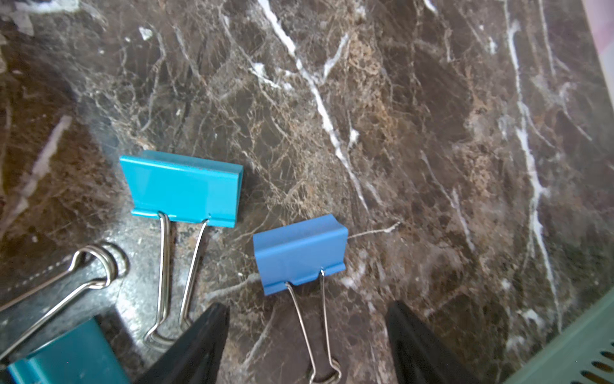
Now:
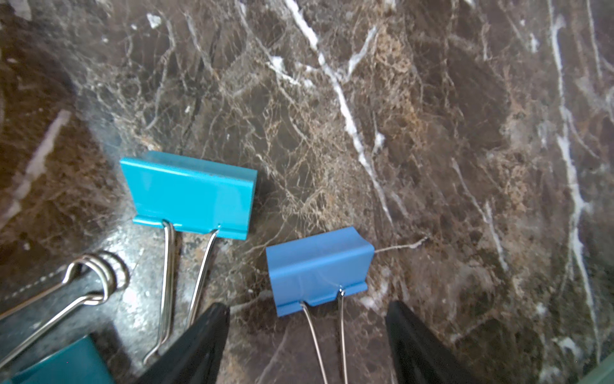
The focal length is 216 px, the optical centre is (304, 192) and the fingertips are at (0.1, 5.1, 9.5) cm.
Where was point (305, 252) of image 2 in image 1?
[289, 238]
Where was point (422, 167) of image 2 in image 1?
[393, 159]
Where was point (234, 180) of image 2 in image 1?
[222, 173]
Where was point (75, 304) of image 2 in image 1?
[80, 290]
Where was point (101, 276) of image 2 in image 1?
[103, 264]
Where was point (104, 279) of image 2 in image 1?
[106, 267]
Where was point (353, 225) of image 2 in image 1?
[332, 213]
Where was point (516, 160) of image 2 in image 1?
[479, 150]
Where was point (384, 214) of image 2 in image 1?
[360, 202]
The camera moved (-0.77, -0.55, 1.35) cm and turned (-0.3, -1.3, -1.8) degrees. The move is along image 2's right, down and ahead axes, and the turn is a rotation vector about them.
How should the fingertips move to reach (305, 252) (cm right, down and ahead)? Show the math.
In image 1: (289, 238)
Lens distortion: small
Without the rotation = (289, 238) rotated by (0.3, 1.3, 1.8) degrees = (293, 236)
Disparity in y = 236 − 252 = -16 px
Pixels from centre = 236 − 192 = 44 px
Depth = (focal length × move down − pixels from centre × move ahead) / disparity = (216 × (-0.55) − 44 × 1.35) / (-16) = (-118.8 − 59.4) / (-16) = -178.2 / (-16) = 11.1 cm
Right of the camera ≈ 0.0 cm
Down from the camera ≈ 2.9 cm
Offset = (right, down, depth) − fingertips = (0.0, 2.9, 11.1) − (0.1, 5.1, 9.5) = (-0.1, -2.2, 1.6) cm
Is that point where the fingertips would close? no
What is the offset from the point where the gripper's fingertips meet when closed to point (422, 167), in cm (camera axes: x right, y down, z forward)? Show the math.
In image 1: (393, 159)
Lens distortion: small
Without the rotation = (393, 159) rotated by (0.3, 1.3, 1.8) degrees = (400, 160)
Disparity in x = 400 − 422 = -22 px
Pixels from centre = 400 − 304 = 96 px
Depth = (focal length × move right − pixels from centre × move ahead) / disparity = (216 × (-0.77) − 96 × 1.35) / (-22) = (-166.32 − 129.6) / (-22) = -295.92 / (-22) = 13.5 cm
Right of the camera = (x − centre x) × depth / focal length = (422 − 304) × 13.5 / 216 = 7.4 cm
Down from the camera = (y − centre y) × depth / focal length = (167 − 192) × 13.5 / 216 = -1.6 cm
Offset = (right, down, depth) − fingertips = (7.4, -1.6, 13.5) − (0.1, 5.1, 9.5) = (7.3, -6.7, 4.0) cm
Is that point where the fingertips would close? no
